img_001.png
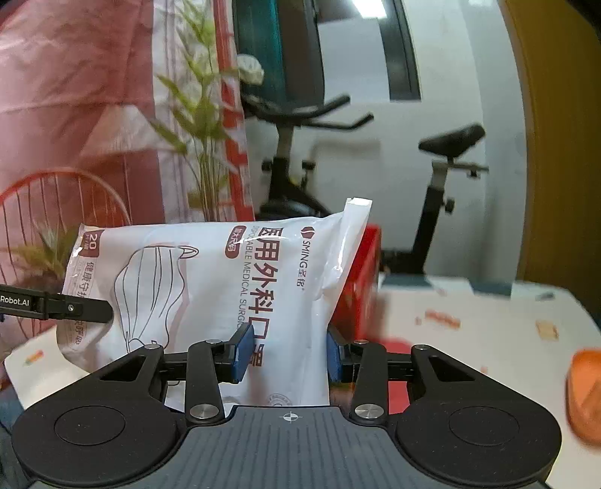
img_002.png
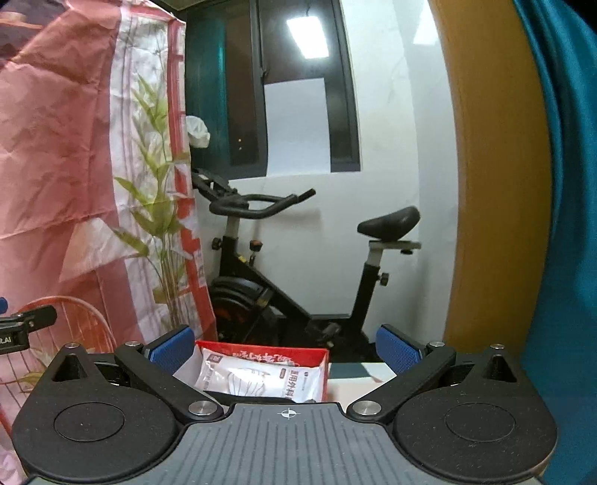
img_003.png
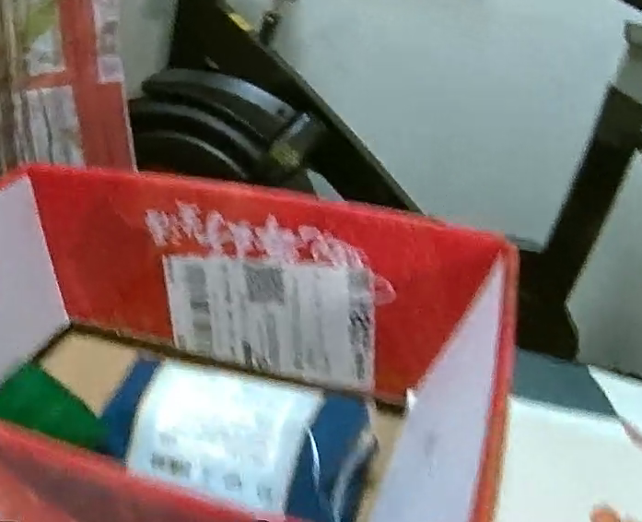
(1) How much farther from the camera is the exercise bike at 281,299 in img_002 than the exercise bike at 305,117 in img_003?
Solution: 21 centimetres.
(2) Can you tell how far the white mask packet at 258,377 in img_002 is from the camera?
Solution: ~52 centimetres.
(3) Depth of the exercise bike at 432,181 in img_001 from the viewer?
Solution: ~80 centimetres.
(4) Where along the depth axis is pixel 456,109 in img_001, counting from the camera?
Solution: ~87 centimetres.
